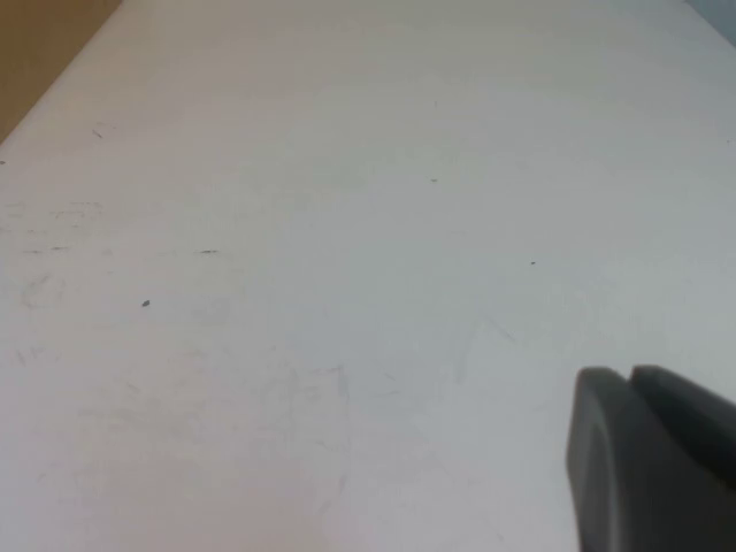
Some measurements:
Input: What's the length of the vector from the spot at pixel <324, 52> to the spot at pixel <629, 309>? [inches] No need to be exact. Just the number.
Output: 13
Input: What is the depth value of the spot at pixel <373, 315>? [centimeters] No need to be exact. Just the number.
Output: 32
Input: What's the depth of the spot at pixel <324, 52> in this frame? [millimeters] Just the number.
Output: 553
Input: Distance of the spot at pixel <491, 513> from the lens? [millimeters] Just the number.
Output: 243
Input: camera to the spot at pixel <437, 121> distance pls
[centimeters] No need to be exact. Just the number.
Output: 46
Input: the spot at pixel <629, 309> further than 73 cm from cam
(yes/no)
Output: no
